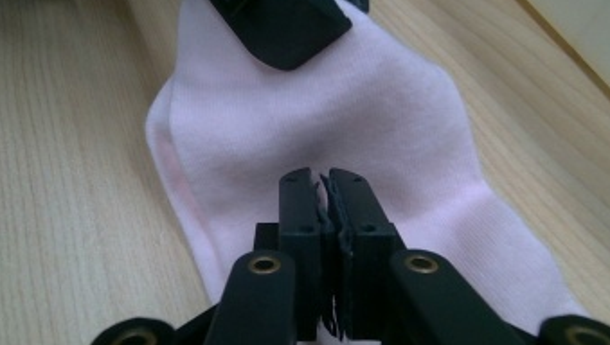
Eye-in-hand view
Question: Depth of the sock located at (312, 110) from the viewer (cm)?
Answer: Around 9.9 cm.

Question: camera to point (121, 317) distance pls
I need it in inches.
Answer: I'd estimate 3.9 in.

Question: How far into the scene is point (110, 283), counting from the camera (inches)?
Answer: I'd estimate 4.1 in.

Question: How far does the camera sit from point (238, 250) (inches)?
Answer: I'd estimate 4.0 in.

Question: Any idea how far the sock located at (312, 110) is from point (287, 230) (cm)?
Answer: 4.0 cm

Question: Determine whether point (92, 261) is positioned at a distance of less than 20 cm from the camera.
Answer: Yep

